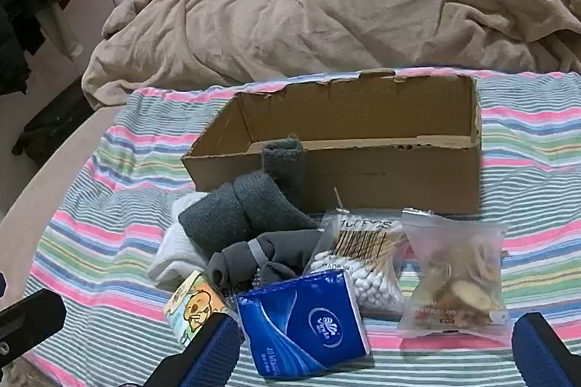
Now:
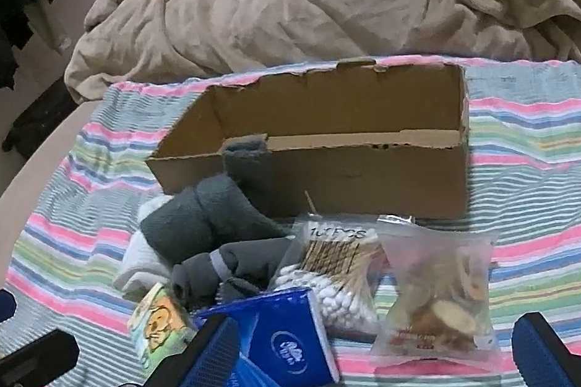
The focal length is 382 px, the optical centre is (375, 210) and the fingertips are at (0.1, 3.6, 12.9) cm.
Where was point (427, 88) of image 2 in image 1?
[442, 97]
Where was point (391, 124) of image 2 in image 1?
[409, 130]
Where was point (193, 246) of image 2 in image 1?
[229, 237]
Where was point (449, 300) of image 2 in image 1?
[467, 280]
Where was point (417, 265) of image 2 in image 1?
[438, 252]
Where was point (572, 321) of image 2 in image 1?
[574, 302]
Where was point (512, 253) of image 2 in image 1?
[520, 244]
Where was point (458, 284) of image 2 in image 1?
[475, 266]
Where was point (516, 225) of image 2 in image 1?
[524, 219]
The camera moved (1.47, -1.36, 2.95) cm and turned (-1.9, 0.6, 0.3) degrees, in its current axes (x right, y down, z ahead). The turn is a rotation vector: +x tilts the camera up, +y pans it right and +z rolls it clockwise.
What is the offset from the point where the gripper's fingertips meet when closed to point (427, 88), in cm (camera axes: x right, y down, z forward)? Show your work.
Same point in image 1: (442, 97)
Lens distortion: too large to triangulate
Depth by eye ≈ 32.0 cm
Right of the camera ≈ 4.5 cm
Down from the camera ≈ -10.7 cm
From the fingertips = (right, down, depth) - fingertips = (4.5, -10.7, 32.0) - (0.1, 3.6, 12.9) = (4.4, -14.3, 19.1) cm
Between the fingers? no
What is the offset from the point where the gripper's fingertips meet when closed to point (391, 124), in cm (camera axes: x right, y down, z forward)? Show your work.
Same point in image 1: (409, 130)
Lens distortion: small
Corrected for the turn = (409, 130) rotated by (1.9, -0.6, -0.3) degrees = (405, 117)
Shift in x = 405 - 391 = 14 px
Pixels from centre = 405 - 375 = 30 px
Depth = (focal length · move right - pixels from centre · move ahead) / shift = (382 · 1.47 - 30 · 2.95) / 14 = (561.54 - 88.5) / 14 = 473.04 / 14 = 33.8 cm
Right of the camera ≈ 1.5 cm
Down from the camera ≈ -7.8 cm
From the fingertips = (right, down, depth) - fingertips = (1.5, -7.8, 33.8) - (0.1, 3.6, 12.9) = (1.4, -11.4, 20.9) cm
Between the fingers? no
